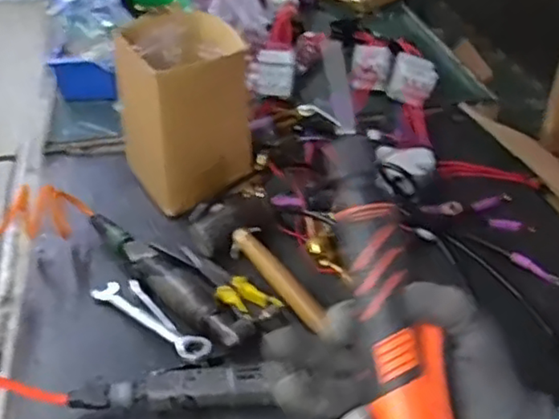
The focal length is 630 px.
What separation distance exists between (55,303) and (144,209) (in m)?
0.188

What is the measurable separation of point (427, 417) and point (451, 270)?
0.432 metres

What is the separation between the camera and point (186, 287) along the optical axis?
0.723 m

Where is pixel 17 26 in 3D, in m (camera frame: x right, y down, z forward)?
(-0.532, -0.371, 1.286)

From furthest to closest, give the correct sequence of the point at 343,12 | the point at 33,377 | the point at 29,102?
the point at 343,12 > the point at 29,102 > the point at 33,377

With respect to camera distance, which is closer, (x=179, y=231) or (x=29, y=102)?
(x=179, y=231)

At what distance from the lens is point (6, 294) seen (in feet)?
2.531

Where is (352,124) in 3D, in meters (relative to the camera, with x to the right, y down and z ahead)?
(0.117, -0.136, 1.019)

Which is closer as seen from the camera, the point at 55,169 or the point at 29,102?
the point at 55,169

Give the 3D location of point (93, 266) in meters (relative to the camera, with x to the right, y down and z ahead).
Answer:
(-0.234, 0.072, 0.798)

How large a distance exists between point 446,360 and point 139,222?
0.574 meters

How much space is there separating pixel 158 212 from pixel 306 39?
1.877 ft

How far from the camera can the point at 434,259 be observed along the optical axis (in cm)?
78.3

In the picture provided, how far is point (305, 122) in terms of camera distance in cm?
102.4

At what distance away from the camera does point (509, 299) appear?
746mm

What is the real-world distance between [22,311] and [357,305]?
0.511 metres

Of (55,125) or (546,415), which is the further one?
(55,125)

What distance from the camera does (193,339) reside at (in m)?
0.654

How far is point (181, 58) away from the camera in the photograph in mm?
882

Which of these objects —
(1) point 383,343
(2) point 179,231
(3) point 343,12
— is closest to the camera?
(1) point 383,343

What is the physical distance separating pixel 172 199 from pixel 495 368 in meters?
0.562

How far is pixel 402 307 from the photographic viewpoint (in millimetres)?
378

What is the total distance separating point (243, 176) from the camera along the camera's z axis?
2.964ft
